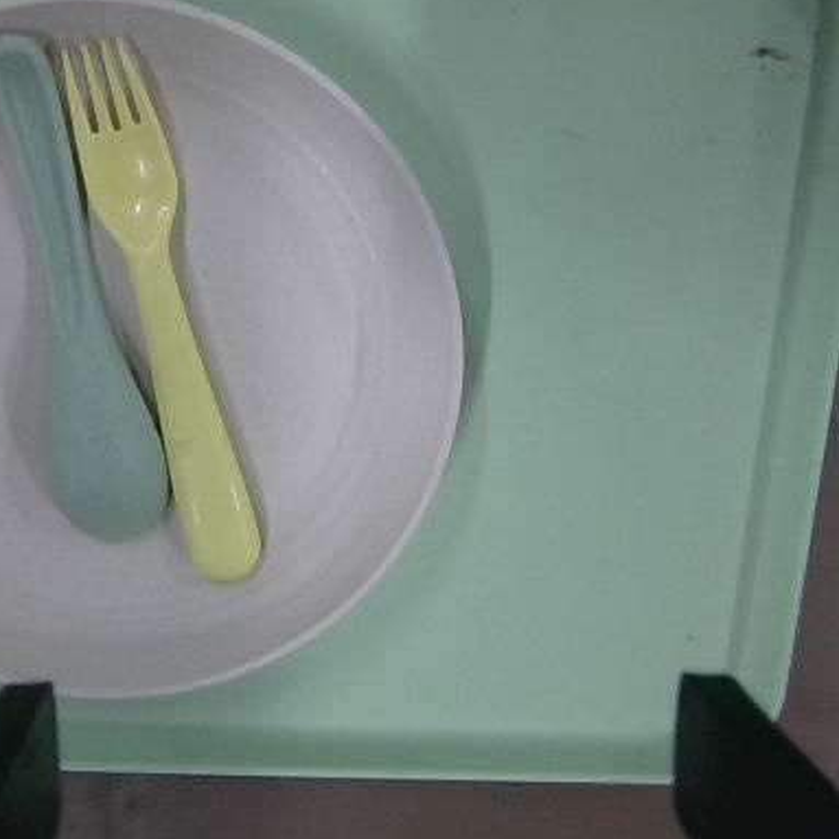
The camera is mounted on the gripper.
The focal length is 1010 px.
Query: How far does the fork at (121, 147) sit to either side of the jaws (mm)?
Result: Left 58 millimeters.
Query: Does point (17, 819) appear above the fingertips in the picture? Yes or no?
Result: No.
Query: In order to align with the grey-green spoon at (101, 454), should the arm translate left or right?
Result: Left.
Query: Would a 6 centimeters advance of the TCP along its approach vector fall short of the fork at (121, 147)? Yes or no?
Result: Yes.
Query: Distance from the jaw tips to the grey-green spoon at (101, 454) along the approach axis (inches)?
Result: Roughly 5.6 inches.
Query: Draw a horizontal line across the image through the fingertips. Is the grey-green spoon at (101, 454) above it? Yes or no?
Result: Yes.
